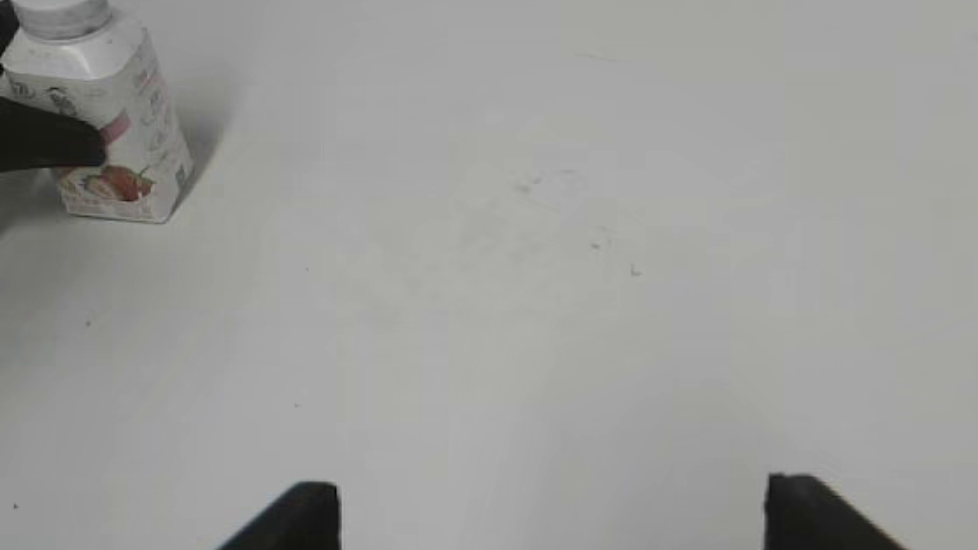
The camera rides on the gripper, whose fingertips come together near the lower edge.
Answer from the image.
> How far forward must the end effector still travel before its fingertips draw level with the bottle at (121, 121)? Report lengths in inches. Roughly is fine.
about 14 inches
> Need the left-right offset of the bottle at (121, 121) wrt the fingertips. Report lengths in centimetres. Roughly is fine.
left: 21 centimetres
